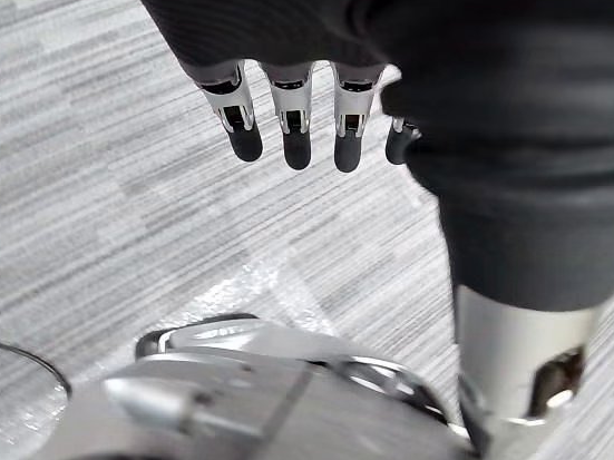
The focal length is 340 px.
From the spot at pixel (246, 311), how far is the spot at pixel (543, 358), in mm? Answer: approximately 522 mm
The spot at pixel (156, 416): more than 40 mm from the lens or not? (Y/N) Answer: Y
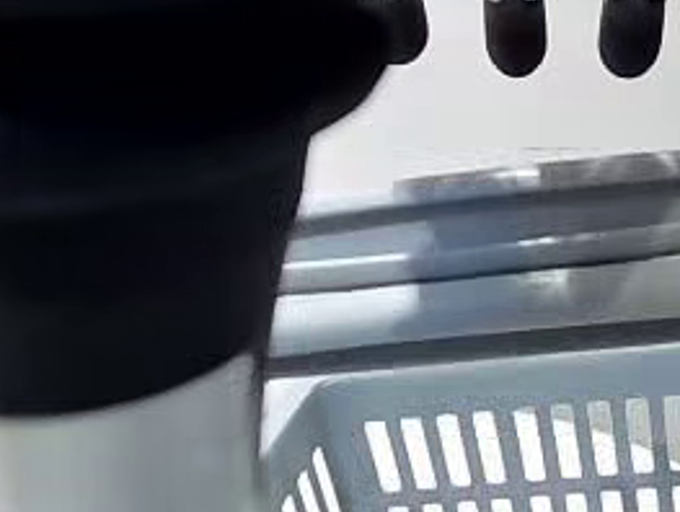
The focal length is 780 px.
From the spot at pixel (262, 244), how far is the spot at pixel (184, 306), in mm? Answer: approximately 8 mm
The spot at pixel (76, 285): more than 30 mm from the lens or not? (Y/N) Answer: Y
